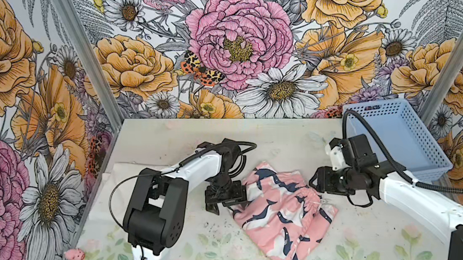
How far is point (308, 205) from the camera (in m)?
0.95
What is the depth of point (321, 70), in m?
1.11
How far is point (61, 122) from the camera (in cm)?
92.1
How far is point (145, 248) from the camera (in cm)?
58.0
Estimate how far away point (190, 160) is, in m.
0.67
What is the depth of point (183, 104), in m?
1.22
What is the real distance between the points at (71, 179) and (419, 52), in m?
1.18
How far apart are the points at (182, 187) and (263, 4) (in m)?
0.63
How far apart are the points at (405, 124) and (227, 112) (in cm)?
67.8
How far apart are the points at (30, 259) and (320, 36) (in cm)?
101.5
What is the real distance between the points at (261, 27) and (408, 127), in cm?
66.0
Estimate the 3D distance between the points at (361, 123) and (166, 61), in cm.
70.9
